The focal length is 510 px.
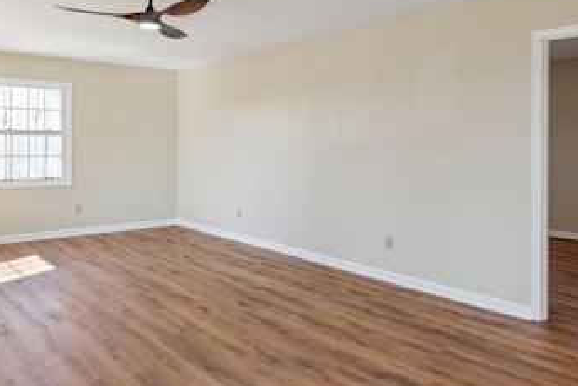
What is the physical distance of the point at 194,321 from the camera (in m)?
3.71

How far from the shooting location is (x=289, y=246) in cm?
589

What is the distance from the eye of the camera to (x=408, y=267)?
466 cm

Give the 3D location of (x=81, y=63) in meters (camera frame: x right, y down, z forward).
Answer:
(-2.86, -1.79, 6.66)

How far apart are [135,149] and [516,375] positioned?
5.85 meters

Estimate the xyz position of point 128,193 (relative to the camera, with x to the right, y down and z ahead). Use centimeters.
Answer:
(-236, -2, 733)

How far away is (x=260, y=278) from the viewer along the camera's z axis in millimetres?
4856

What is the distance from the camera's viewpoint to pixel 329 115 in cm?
527

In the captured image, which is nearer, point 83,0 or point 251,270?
point 83,0

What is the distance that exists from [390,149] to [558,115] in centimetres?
372

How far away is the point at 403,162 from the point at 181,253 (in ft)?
9.05

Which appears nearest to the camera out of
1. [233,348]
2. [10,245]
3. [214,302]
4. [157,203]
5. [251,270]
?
[233,348]

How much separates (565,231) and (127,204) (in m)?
6.13

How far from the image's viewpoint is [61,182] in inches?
263

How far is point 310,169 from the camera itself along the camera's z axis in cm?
554

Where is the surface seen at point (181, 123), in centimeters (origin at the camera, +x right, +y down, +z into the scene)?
(-168, -108, 766)

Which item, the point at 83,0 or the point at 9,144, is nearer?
the point at 83,0

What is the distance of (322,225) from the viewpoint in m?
5.47

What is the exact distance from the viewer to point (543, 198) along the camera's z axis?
3.75 metres

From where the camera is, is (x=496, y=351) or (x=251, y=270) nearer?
(x=496, y=351)

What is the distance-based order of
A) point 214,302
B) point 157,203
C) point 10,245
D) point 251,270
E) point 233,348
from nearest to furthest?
point 233,348 → point 214,302 → point 251,270 → point 10,245 → point 157,203

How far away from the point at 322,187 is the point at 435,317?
1959mm

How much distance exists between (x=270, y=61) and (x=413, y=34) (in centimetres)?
201
